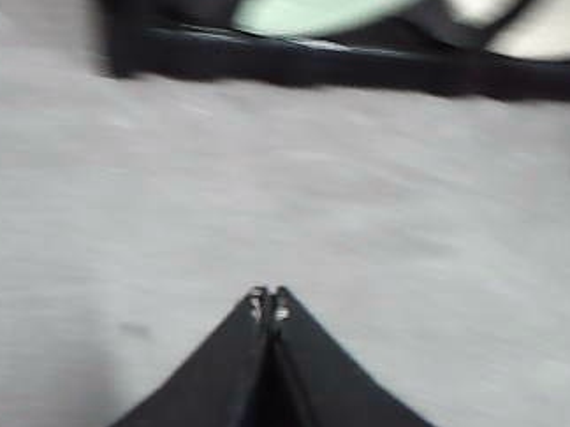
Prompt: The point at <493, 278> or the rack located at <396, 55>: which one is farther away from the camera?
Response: The rack located at <396, 55>

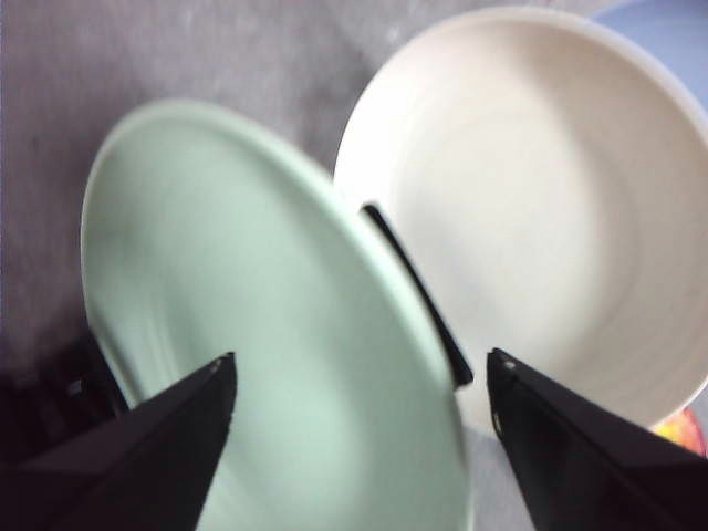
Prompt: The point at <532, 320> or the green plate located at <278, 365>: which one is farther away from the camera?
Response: The point at <532, 320>

